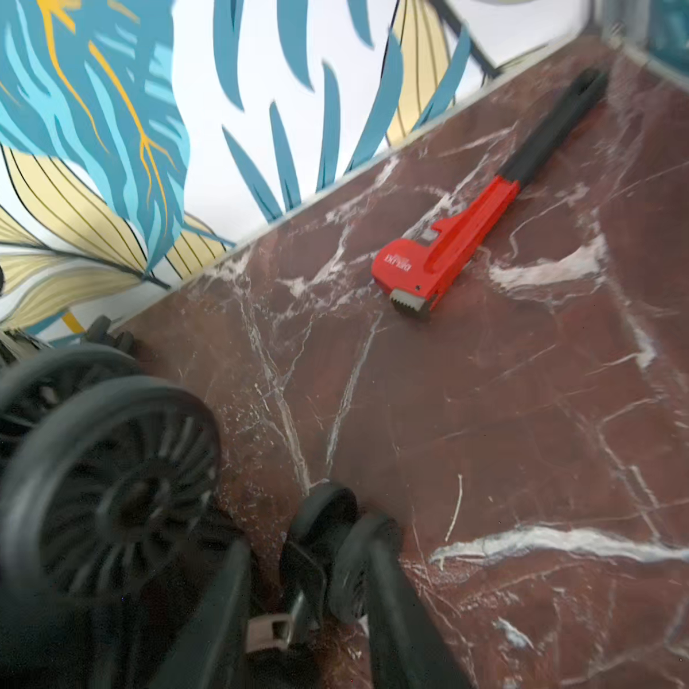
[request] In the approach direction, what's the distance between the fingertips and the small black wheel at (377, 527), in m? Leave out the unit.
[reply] 0.083
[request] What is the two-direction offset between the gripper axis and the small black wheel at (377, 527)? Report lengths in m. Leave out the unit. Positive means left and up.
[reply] (-0.038, -0.090)
